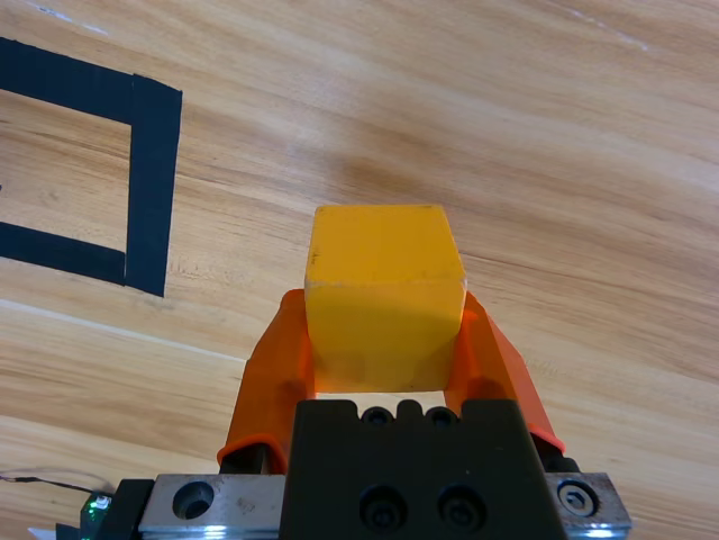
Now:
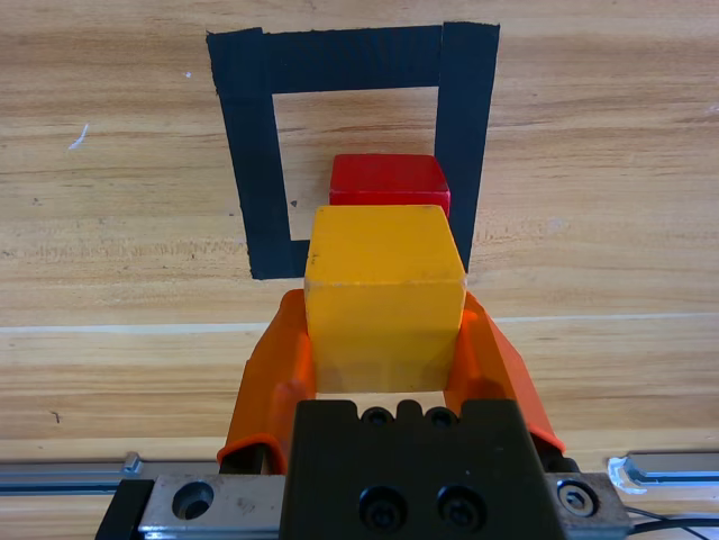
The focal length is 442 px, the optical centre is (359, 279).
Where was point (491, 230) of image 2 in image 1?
[183, 264]
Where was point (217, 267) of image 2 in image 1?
out of view
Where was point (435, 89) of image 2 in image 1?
[128, 127]
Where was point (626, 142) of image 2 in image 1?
[296, 222]
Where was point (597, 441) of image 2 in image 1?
hidden
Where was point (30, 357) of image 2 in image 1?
out of view
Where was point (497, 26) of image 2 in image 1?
[180, 92]
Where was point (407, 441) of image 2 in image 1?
on the gripper
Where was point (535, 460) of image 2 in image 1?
on the gripper
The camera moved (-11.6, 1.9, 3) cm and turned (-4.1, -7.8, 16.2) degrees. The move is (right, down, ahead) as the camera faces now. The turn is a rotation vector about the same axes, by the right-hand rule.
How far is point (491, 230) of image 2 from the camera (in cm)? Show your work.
Same point in image 1: (183, 264)
Lens distortion: small
Without the rotation = (183, 264) rotated by (4.1, 7.8, -16.2) degrees = (247, 273)
Parallax in x = 247 − 491 = -244 px
Pixels from centre = 247 − 359 = -112 px
Depth = (focal length × move right − pixels from centre × move ahead) ÷ parallax = (442 × (-11.6) − (-112) × 3) ÷ (-244) = (-5127.2 − (-336)) ÷ (-244) = -4791.2 ÷ (-244) = 19.6 cm
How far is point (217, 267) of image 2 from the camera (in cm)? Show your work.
Same point in image 1: out of view, so can't triangulate
Depth by eye ≈ 20.6 cm
